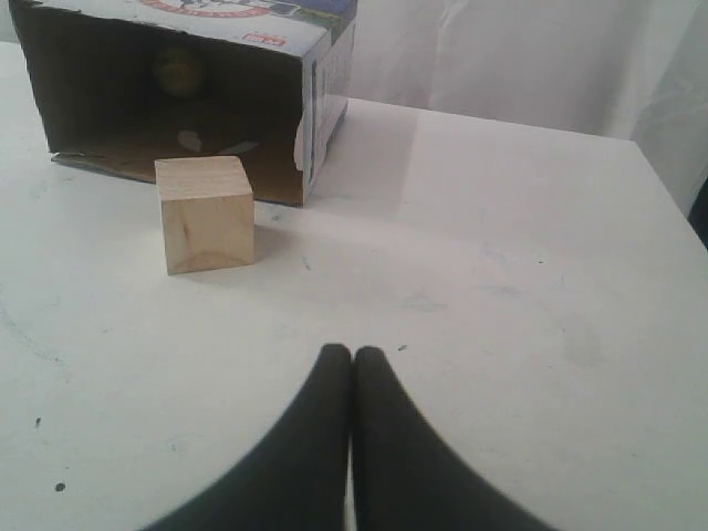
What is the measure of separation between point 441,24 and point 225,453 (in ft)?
1.989

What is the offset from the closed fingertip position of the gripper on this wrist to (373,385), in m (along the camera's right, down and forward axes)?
(0.004, -0.006, -0.023)

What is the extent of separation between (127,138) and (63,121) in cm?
6.2

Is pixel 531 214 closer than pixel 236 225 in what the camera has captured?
No

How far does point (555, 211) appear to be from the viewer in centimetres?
51.6

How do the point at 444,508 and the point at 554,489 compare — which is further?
the point at 554,489

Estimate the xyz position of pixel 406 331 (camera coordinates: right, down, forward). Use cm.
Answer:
(3.6, 5.9, 36.3)

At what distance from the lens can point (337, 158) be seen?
55.8 centimetres

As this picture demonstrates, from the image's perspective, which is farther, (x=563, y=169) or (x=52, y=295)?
(x=563, y=169)

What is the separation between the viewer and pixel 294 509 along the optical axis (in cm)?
6.1

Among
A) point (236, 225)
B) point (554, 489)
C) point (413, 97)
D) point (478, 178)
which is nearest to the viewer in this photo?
point (554, 489)

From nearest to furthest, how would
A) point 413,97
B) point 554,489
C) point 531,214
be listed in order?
point 554,489 → point 531,214 → point 413,97

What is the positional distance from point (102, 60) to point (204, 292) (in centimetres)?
28.5

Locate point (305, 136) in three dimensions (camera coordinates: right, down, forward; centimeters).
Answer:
(-3.8, -8.6, 44.0)

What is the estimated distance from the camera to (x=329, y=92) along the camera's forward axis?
0.518 metres

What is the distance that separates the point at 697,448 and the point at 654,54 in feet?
1.827

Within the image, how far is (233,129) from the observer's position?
0.584 metres

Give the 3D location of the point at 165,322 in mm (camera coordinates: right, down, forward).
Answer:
(-119, 51, 347)

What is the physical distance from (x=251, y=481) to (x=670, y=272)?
472 millimetres

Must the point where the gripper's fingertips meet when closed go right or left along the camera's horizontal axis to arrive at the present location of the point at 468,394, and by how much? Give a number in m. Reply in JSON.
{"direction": "right", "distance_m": 0.069}

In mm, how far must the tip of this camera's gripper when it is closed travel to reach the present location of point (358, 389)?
26

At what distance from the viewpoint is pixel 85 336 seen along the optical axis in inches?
13.04

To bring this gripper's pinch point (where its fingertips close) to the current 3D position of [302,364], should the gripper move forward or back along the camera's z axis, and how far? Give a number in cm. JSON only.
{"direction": "forward", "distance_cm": 21.0}

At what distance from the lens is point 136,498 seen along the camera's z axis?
0.256 metres

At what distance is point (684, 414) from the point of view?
1.083 feet

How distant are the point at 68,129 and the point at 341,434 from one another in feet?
1.648

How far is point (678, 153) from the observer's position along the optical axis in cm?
76.2
